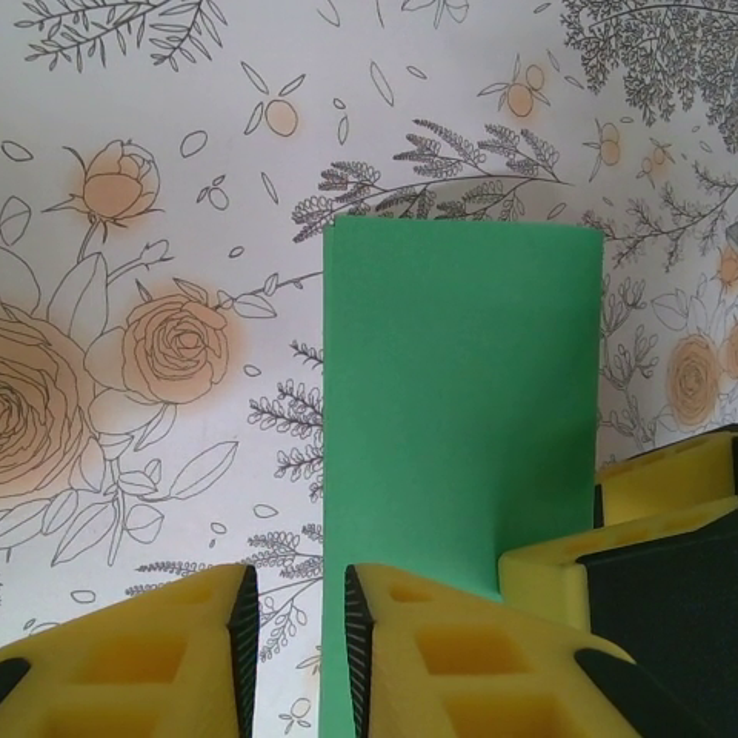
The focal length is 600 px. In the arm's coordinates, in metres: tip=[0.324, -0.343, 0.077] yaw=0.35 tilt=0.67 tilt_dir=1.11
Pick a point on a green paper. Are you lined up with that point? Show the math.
Green paper: pixel (462, 326)
Spot straight below the gripper: (179, 509)
Offset right in the picture ≈ 0.077 m
Offset up in the picture ≈ 0.045 m
Picture right, in the arm's axes = (cos(yaw), sin(yaw)) = (cos(0.35), sin(0.35)) = (0.939, 0.343)
Picture up, in the arm's axes = (-sin(yaw), cos(yaw)) = (-0.343, 0.939)
Move = offset right × picture right + offset up × picture up = 0.077 × (0.939, 0.343) + 0.045 × (-0.343, 0.939) = (0.057, 0.069) m
New position = tip + move = (0.324, -0.343) + (0.057, 0.069) = (0.381, -0.274) m
Distance to move = √(0.057² + 0.069²) = 0.089 m
Lined up (within 0.02 m)? 0.089 ≥ 0.02, so no
